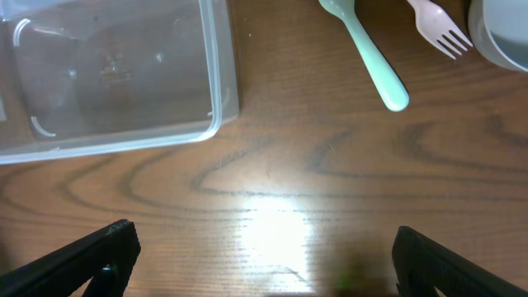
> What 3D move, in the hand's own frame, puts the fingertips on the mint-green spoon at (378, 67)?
right 11.0 cm; up 3.5 cm; forward 19.3 cm
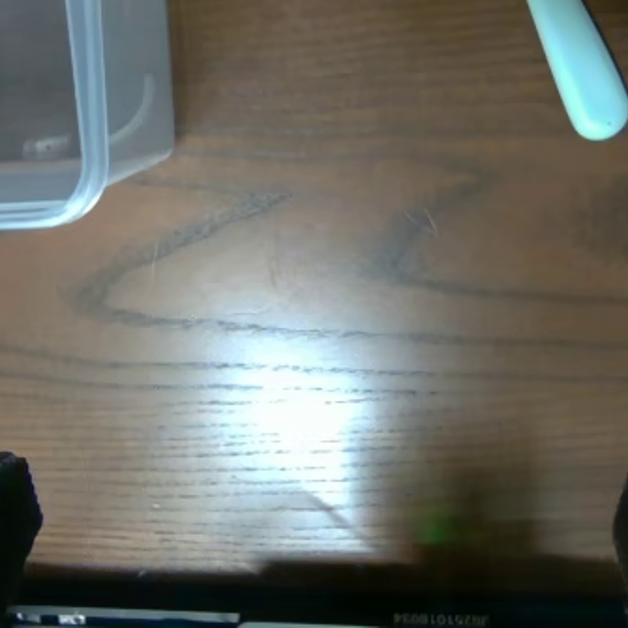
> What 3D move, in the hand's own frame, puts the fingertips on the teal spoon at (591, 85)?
right 10.3 cm; up 4.6 cm; forward 17.0 cm
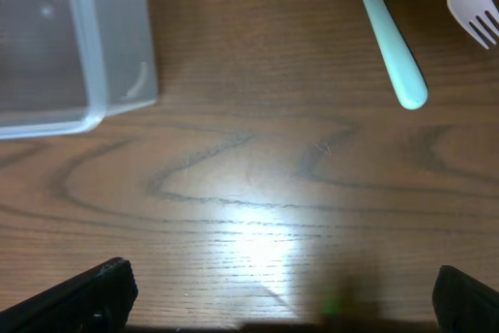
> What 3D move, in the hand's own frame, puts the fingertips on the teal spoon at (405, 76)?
right 9.4 cm; up 3.9 cm; forward 17.4 cm
